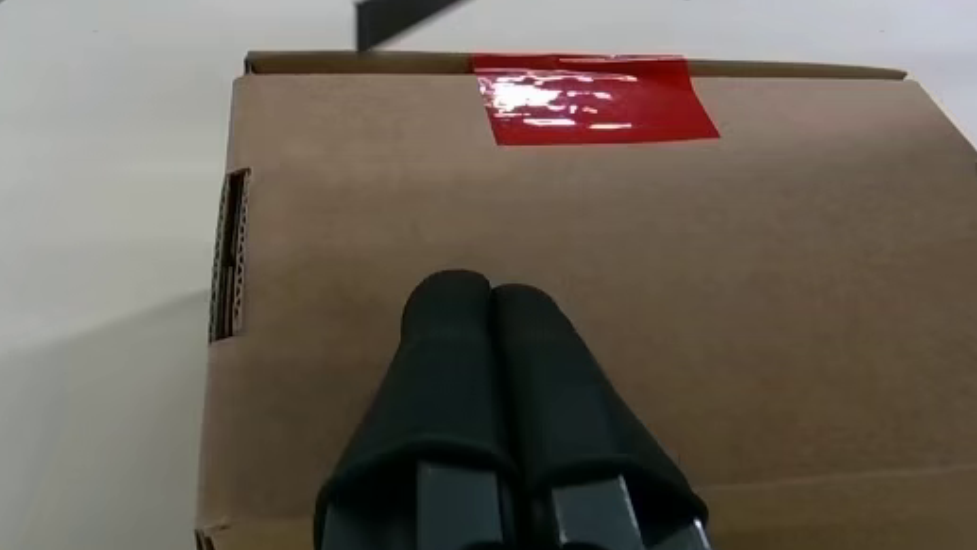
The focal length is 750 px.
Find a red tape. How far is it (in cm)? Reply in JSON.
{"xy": [588, 99], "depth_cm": 14.5}
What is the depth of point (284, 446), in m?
0.092
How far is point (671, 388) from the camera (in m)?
0.103
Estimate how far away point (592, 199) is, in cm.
12.8
